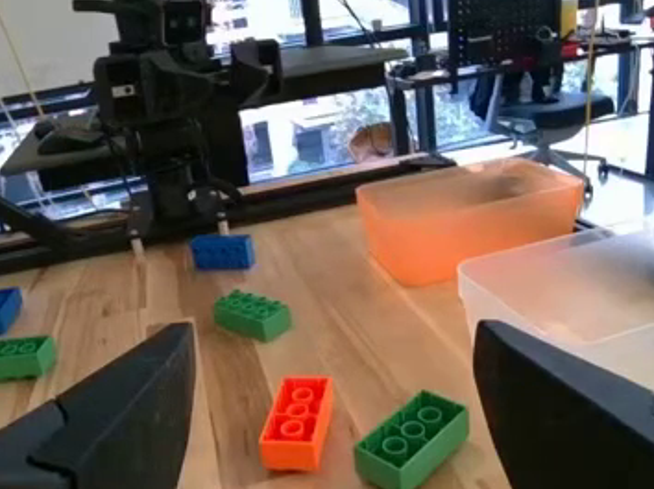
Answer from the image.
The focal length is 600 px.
Which side of the green block at (418, 436), left or right in the camera view, faces away from the red-orange block at (296, 423)? -> right
Rotate this picture by 180°. Which side is the green block at (418, 436) on relative to the red-orange block at (296, 423), left or right? -> left
